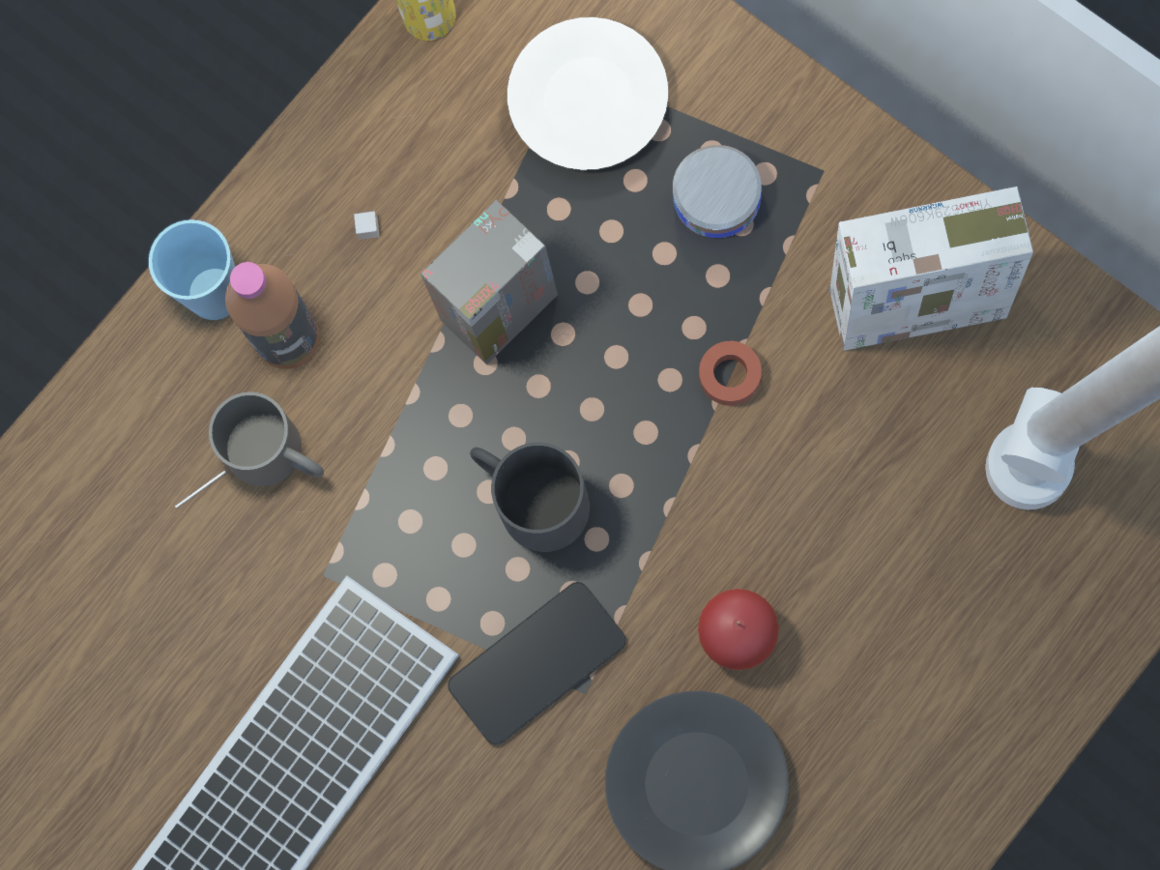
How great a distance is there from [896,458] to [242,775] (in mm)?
678

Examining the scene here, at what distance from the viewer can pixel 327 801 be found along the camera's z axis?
2270 millimetres

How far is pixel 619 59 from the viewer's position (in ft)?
7.936

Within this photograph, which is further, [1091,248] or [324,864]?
[1091,248]

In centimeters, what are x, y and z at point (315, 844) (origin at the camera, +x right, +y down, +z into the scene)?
(-24.2, 37.5, 226.2)

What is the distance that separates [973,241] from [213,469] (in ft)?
2.475

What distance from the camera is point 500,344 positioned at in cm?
234.9

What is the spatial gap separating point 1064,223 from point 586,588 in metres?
0.703

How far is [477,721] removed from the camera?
7.491 feet

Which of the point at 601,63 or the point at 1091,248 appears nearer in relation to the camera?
the point at 601,63

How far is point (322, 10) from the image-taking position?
134.39 inches

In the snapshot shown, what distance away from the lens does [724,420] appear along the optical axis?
234.0 centimetres

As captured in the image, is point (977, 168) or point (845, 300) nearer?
point (845, 300)

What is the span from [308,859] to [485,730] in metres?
0.200

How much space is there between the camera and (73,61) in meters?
3.419

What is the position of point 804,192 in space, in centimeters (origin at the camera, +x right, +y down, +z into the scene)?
(21.7, -23.4, 238.5)

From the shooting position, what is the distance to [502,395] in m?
2.359

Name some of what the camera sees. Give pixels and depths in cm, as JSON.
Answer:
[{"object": "cup", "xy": [193, 267], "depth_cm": 238.2}, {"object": "can", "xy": [716, 190], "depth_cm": 235.4}]
